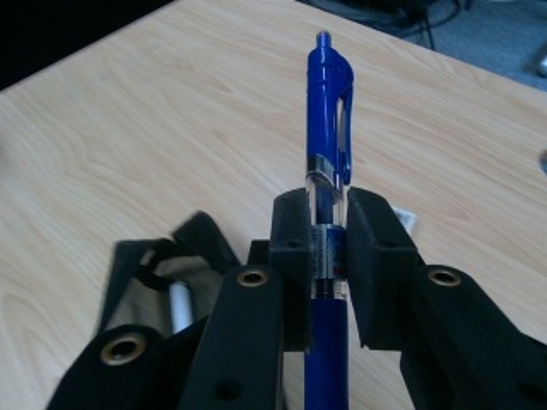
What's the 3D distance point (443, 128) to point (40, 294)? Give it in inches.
14.7 in
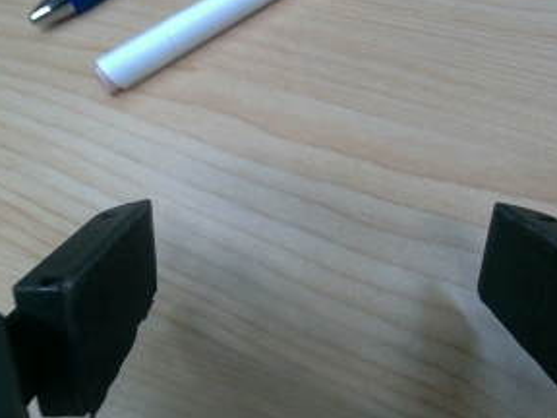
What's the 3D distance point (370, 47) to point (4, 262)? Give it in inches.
5.5 in
